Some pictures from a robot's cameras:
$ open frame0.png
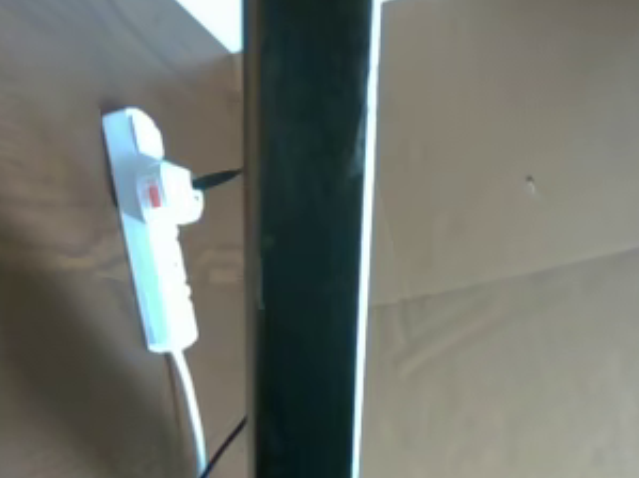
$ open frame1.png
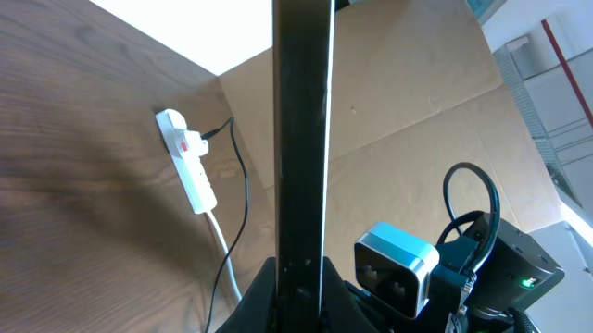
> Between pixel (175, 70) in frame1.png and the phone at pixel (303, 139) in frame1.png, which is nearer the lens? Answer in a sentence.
Between the phone at pixel (303, 139) in frame1.png and pixel (175, 70) in frame1.png, the one closer to the camera is the phone at pixel (303, 139) in frame1.png.
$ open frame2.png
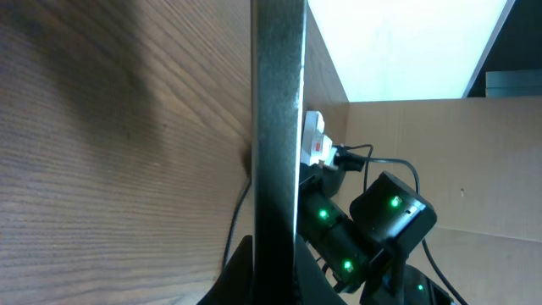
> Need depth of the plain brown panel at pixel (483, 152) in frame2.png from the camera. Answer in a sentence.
Measured from the camera, the plain brown panel at pixel (483, 152) in frame2.png is 0.806 m away.
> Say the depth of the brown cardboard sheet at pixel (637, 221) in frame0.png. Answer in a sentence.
From where the picture was taken, the brown cardboard sheet at pixel (637, 221) in frame0.png is about 0.889 m away.
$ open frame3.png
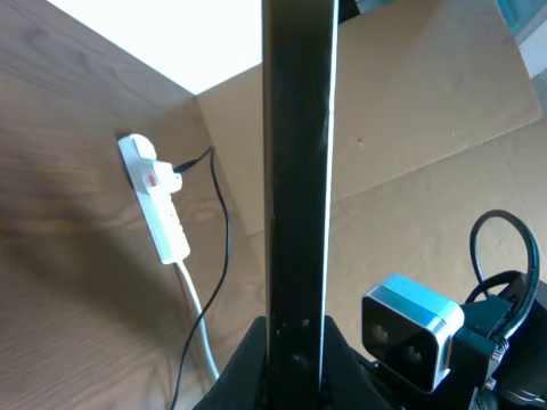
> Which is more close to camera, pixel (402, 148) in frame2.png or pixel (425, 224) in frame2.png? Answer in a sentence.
Comparing pixel (402, 148) in frame2.png and pixel (425, 224) in frame2.png, the smaller distance from the camera belongs to pixel (425, 224) in frame2.png.
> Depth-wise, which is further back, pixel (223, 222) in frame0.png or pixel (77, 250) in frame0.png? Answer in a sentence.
Of pixel (223, 222) in frame0.png and pixel (77, 250) in frame0.png, the one with the larger depth is pixel (223, 222) in frame0.png.
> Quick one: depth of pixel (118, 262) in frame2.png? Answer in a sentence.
Pixel (118, 262) in frame2.png is at a depth of 0.216 m.
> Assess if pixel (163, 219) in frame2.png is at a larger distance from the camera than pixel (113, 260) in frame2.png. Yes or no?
yes
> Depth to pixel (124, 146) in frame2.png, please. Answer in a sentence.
Looking through the camera, pixel (124, 146) in frame2.png is about 0.214 m away.
